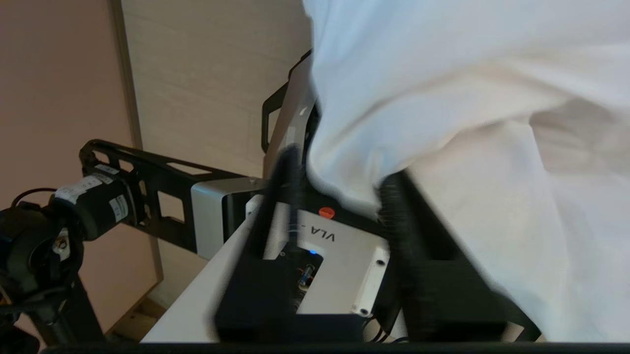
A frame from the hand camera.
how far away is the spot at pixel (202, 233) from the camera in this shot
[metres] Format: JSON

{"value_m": 0.488}

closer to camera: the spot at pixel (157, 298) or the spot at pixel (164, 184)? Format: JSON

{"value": "spot at pixel (164, 184)"}

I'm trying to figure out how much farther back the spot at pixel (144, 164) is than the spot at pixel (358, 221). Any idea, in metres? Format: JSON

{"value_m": 0.079}

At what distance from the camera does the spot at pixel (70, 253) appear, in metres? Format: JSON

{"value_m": 0.444}

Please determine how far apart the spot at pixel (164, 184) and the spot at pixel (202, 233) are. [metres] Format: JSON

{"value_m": 0.095}

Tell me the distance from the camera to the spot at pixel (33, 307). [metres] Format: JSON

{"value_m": 0.401}

